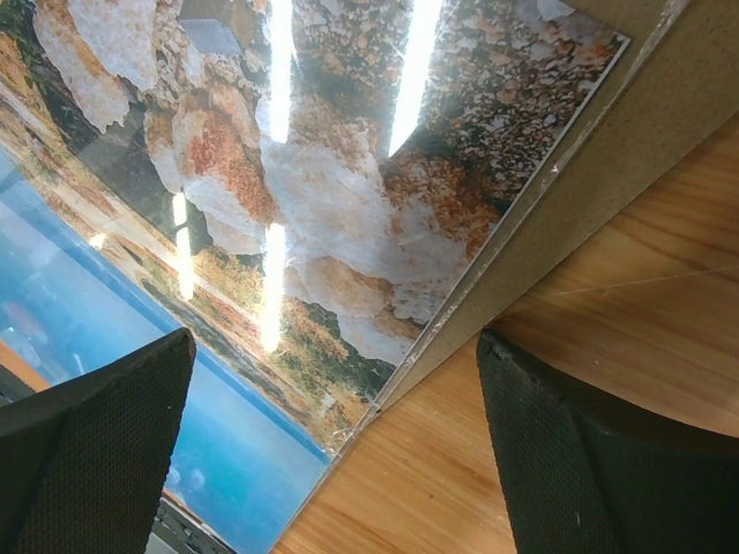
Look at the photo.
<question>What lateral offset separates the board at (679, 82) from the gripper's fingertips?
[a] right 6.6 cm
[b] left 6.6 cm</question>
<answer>[a] right 6.6 cm</answer>
